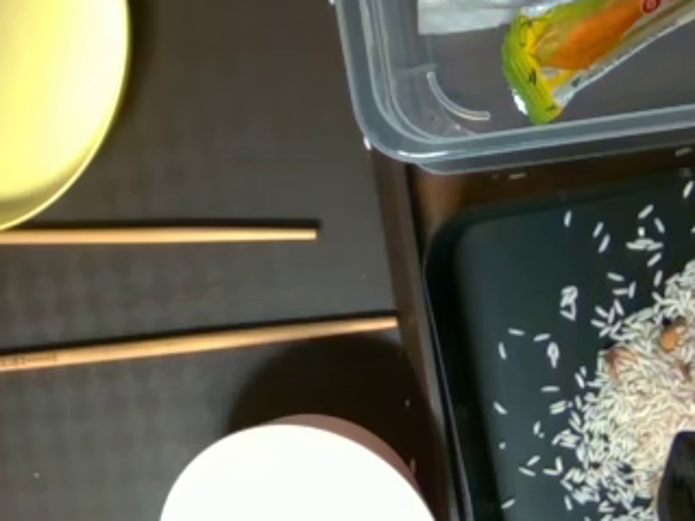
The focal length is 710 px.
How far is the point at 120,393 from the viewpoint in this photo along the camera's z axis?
1.117ft

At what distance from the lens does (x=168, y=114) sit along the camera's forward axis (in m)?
0.319

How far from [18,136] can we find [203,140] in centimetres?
9.6

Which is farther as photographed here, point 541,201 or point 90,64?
point 90,64

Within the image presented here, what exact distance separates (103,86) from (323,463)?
19.8 centimetres

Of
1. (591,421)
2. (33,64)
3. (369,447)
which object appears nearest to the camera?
(369,447)

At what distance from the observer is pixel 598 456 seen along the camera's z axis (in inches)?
12.00

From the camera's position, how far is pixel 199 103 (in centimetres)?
31.6

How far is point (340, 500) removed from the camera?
1.044 feet

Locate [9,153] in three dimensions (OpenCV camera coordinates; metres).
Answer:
(-0.166, -0.052, 0.334)

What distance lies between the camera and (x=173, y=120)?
319mm

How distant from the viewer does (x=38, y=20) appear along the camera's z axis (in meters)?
0.324

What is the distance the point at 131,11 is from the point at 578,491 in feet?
0.950

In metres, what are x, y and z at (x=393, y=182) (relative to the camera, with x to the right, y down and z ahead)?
(0.019, -0.034, 0.305)

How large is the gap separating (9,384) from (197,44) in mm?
195

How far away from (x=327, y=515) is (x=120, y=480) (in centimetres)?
10.6

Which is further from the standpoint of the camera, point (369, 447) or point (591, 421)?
point (591, 421)

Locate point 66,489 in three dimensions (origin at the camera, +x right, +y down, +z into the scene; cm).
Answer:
(-14.2, 11.6, 35.2)

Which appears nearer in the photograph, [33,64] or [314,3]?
[314,3]

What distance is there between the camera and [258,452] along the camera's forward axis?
296mm

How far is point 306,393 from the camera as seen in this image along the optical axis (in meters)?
0.324

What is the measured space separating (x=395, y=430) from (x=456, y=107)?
0.143m

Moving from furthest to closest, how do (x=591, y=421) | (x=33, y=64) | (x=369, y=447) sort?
1. (x=33, y=64)
2. (x=591, y=421)
3. (x=369, y=447)
